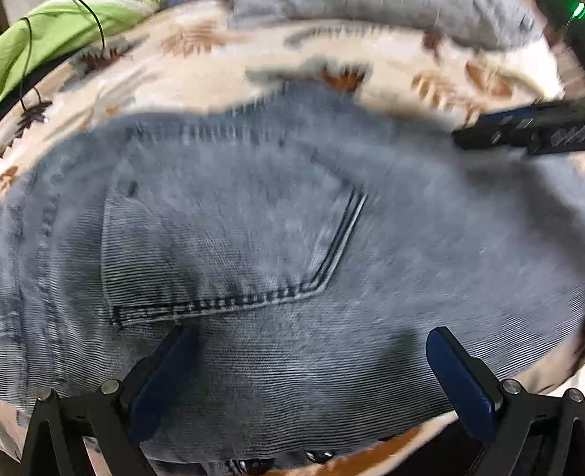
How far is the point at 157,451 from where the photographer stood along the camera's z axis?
0.254 feet

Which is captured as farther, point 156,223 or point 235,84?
point 235,84

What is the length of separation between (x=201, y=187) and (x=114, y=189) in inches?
1.90

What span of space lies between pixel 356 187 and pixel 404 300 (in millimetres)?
66

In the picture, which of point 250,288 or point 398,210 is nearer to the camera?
point 250,288

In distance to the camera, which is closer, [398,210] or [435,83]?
[398,210]

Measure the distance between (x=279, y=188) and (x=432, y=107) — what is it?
227 mm

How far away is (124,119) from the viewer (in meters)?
0.141

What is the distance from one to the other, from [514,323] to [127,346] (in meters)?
0.202

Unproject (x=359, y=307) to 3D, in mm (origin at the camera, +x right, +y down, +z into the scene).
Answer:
(30, 32, 119)

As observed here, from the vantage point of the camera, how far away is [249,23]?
1.129 feet

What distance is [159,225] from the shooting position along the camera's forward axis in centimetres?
11.2

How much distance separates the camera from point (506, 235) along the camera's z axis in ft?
0.480

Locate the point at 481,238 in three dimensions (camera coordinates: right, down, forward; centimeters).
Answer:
(11.9, -0.1, 14.2)

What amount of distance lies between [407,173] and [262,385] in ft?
0.476

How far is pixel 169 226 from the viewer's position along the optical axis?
0.113 meters

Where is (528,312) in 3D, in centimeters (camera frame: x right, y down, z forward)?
(14.7, 4.5, 11.7)

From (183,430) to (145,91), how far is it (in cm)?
30.9

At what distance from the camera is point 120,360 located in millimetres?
93

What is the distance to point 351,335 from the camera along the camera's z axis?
0.113 metres

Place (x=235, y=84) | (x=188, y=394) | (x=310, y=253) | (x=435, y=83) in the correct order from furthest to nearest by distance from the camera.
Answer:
1. (x=435, y=83)
2. (x=235, y=84)
3. (x=310, y=253)
4. (x=188, y=394)

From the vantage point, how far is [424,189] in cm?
15.4

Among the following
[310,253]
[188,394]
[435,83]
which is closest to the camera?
[188,394]
